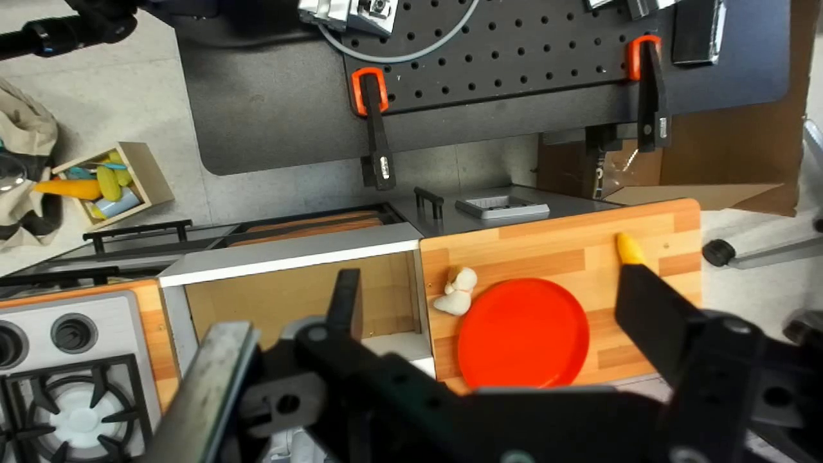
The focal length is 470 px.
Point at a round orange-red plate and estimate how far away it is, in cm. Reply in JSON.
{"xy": [524, 331], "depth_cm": 65.2}
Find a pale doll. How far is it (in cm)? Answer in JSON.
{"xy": [456, 301], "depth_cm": 61.8}
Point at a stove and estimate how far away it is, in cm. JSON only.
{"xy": [82, 412], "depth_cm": 57.2}
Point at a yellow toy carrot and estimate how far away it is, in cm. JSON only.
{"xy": [630, 250], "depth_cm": 63.4}
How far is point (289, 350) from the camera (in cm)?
11.6
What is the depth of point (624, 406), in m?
0.096
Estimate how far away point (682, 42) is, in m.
0.472
